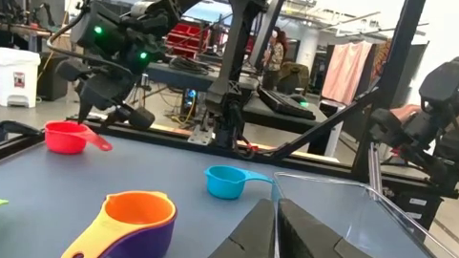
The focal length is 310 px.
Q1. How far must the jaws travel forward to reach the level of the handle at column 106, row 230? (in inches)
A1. 6.4

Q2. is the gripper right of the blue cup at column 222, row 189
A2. yes

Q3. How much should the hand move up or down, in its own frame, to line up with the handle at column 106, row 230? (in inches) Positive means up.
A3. -4.5

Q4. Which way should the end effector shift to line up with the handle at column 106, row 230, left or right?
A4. left

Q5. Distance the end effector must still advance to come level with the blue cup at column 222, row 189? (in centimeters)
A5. 38.5

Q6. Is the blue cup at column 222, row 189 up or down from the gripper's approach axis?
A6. down

